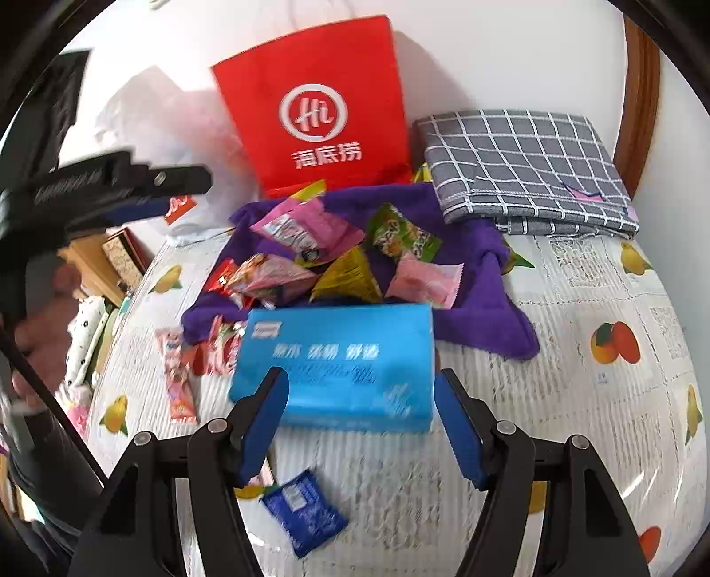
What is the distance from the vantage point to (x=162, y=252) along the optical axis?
45.5cm

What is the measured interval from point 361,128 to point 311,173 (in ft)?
0.334

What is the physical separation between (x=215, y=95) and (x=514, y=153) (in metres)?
0.503

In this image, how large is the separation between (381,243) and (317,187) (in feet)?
0.356

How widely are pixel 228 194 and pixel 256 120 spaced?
13.4 centimetres

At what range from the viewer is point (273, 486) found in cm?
18.6

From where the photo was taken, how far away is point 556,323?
22.6 cm

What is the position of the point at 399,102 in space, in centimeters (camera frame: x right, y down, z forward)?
(4.7, -24.0, 26.4)

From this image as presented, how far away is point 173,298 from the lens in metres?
0.353

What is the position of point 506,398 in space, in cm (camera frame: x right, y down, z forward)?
(12.4, 8.2, 19.8)

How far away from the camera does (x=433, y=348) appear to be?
0.181m

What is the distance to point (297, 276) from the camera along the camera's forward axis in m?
0.273

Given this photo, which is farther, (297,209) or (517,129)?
(517,129)

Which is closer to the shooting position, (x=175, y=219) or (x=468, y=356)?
(x=468, y=356)

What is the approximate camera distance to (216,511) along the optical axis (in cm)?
4.0

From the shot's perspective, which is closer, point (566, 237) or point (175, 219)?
point (566, 237)

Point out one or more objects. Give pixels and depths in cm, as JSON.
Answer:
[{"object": "desk", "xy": [577, 399], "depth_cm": 17.7}, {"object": "blue tissue pack", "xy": [337, 364], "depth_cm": 18.4}, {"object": "folded grey checked cloth", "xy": [523, 164], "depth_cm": 30.2}, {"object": "dark blue packet", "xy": [304, 510], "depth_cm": 15.9}]

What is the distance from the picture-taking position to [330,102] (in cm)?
26.5
